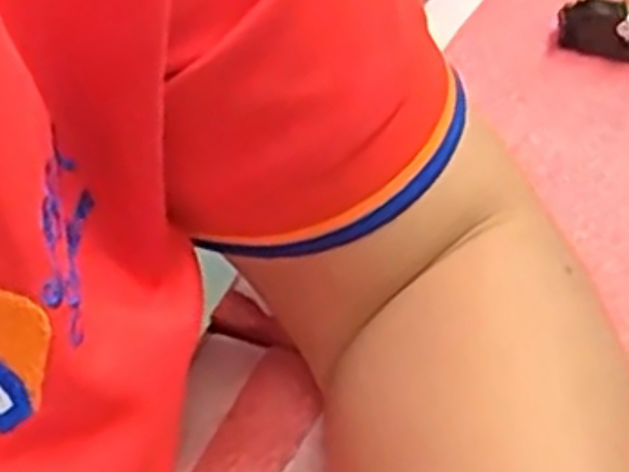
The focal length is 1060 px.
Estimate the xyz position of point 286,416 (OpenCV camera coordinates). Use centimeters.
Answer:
(-0.8, 5.4, 32.0)

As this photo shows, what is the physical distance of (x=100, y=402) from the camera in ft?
0.67

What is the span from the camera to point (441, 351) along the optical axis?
0.25 m

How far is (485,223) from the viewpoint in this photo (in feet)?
0.90

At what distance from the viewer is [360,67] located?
0.24 m

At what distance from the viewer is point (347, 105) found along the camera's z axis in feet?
0.80

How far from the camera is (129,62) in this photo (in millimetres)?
215

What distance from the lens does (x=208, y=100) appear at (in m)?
0.24

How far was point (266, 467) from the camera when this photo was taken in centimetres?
30.9

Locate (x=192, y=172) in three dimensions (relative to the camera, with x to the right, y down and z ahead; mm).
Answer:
(-28, -15, 249)

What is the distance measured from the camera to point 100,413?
0.21 meters

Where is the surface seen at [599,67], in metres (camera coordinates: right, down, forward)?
(0.120, -0.071, 0.439)
